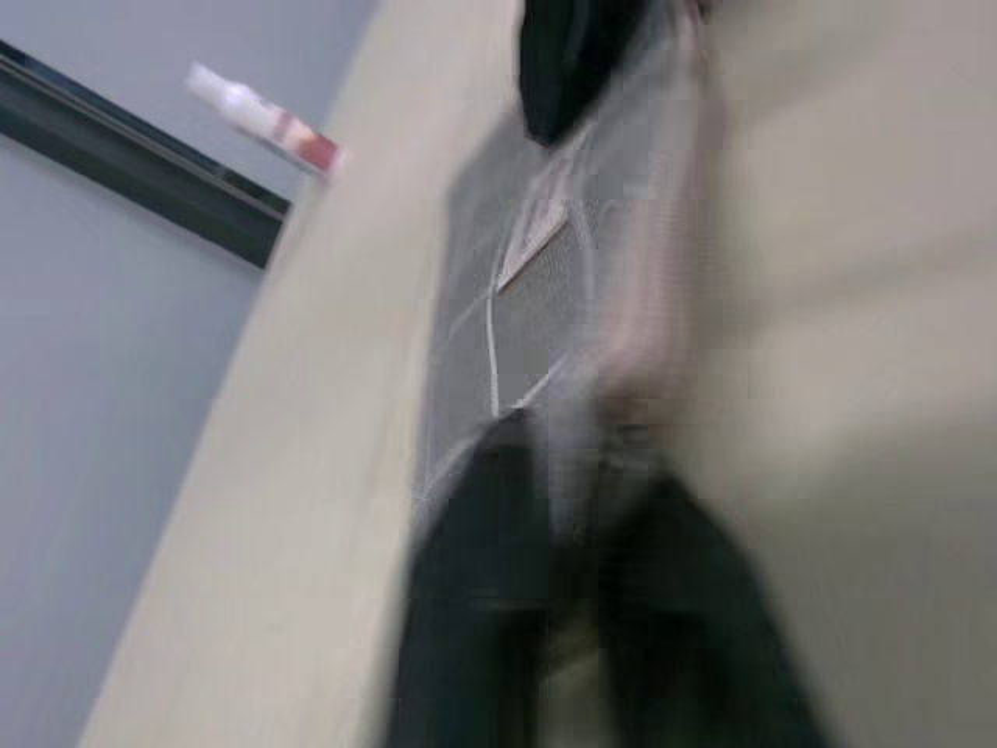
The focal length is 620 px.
- Tell me the width of the bottle in the real world. I need it in cm. No need to be exact.
- 4 cm
